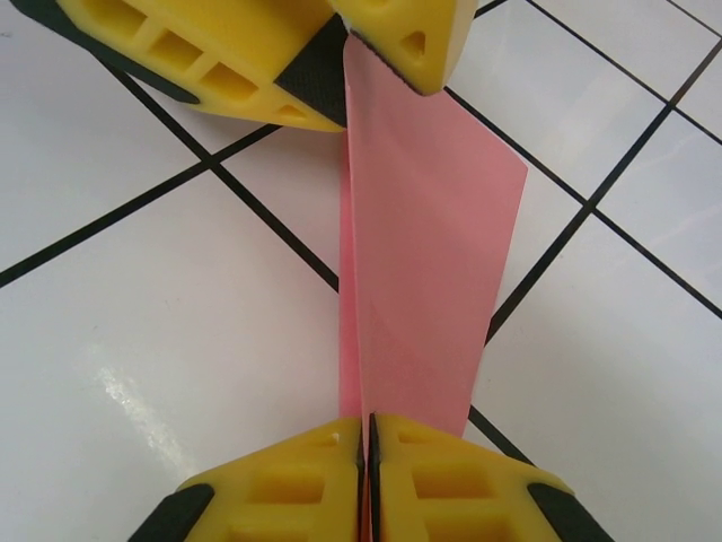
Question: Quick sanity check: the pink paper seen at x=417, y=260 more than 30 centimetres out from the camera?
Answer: No

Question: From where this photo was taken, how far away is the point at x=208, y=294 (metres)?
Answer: About 0.122 metres

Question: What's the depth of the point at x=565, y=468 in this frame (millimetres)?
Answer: About 123 millimetres

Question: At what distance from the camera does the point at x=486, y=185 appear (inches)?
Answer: About 6.5 inches

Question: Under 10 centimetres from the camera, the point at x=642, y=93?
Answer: No

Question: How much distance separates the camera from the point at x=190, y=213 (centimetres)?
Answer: About 13.2 centimetres

